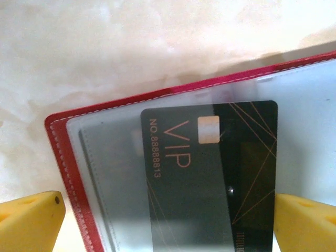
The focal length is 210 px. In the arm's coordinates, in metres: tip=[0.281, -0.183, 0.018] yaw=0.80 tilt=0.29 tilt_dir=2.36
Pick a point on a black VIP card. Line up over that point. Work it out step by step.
Black VIP card: pixel (210, 173)
Spot straight below the gripper: (166, 203)
Offset right in the picture ~ 0.019 m
Offset up in the picture ~ 0.016 m
Picture right, in the arm's axes = (cos(yaw), sin(yaw)) = (cos(0.80), sin(0.80)) = (0.697, 0.717)
Picture up, in the arm's axes = (-sin(yaw), cos(yaw)) = (-0.717, 0.697)
Move = offset right * picture right + offset up * picture up = 0.019 * (0.697, 0.717) + 0.016 * (-0.717, 0.697) = (0.002, 0.025) m
New position = tip + move = (0.281, -0.183) + (0.002, 0.025) = (0.283, -0.158) m
Length of the move = sqrt(0.002**2 + 0.025**2) = 0.025 m
Lined up to begin with (within 0.02 m)? 0.025 >= 0.02, so no
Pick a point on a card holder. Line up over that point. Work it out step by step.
Card holder: pixel (58, 157)
Spot straight below the gripper: (166, 203)
Offset right in the picture ~ -0.052 m
Offset up in the picture ~ 0.018 m
Picture right, in the arm's axes = (cos(yaw), sin(yaw)) = (cos(0.80), sin(0.80)) = (0.697, 0.717)
Picture up, in the arm's axes = (-sin(yaw), cos(yaw)) = (-0.717, 0.697)
Move = offset right * picture right + offset up * picture up = -0.052 * (0.697, 0.717) + 0.018 * (-0.717, 0.697) = (-0.049, -0.025) m
New position = tip + move = (0.281, -0.183) + (-0.049, -0.025) = (0.232, -0.208) m
Length of the move = sqrt((-0.049)**2 + (-0.025)**2) = 0.055 m
Lined up to begin with (within 0.02 m)? 0.055 >= 0.02, so no
